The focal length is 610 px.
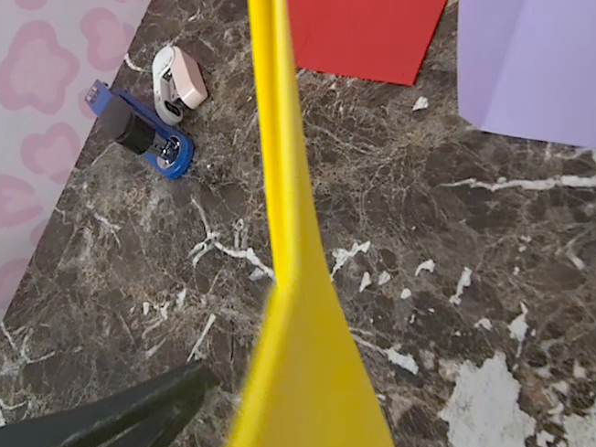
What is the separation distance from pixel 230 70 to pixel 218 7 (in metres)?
0.077

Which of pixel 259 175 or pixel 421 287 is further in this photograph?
pixel 259 175

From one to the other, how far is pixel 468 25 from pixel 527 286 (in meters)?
0.146

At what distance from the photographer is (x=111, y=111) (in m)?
0.507

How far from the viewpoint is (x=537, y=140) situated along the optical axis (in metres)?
0.339

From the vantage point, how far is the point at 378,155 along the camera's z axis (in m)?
0.400

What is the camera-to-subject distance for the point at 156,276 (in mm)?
497

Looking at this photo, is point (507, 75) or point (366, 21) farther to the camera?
point (366, 21)

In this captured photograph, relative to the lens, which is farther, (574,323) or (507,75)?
(507,75)

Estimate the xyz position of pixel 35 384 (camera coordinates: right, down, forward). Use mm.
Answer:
(-233, 132, 552)

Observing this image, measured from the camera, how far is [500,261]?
1.088ft

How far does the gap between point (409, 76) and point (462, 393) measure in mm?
189

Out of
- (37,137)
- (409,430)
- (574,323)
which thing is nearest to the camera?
(574,323)

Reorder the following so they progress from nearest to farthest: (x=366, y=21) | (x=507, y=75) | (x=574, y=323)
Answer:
(x=574, y=323)
(x=507, y=75)
(x=366, y=21)

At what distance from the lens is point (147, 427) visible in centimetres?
19.5

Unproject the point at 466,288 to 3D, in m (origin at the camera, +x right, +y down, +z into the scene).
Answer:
(0.092, 0.032, 0.339)

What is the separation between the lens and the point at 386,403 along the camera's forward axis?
348 mm

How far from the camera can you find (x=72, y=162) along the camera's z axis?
2.236 feet

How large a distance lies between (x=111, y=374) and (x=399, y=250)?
0.263m

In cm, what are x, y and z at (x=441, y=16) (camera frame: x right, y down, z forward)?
(9.5, -12.9, 40.2)

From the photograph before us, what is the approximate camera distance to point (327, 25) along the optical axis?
46.0 centimetres

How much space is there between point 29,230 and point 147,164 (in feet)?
0.672

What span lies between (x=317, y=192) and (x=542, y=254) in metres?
0.157
